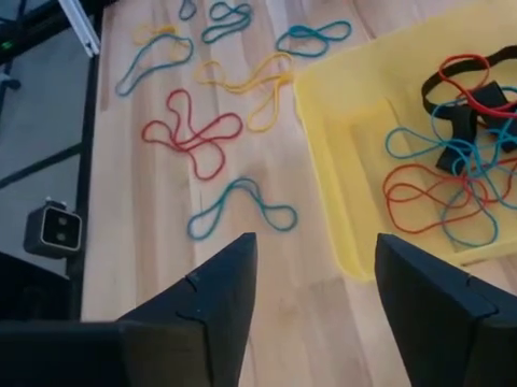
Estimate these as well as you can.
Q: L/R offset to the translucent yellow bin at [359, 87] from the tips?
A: Right: 52 millimetres
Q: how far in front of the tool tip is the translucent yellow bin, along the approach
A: 237 millimetres
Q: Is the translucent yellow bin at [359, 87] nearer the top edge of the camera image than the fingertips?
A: Yes
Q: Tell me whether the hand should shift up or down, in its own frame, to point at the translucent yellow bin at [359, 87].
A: Up
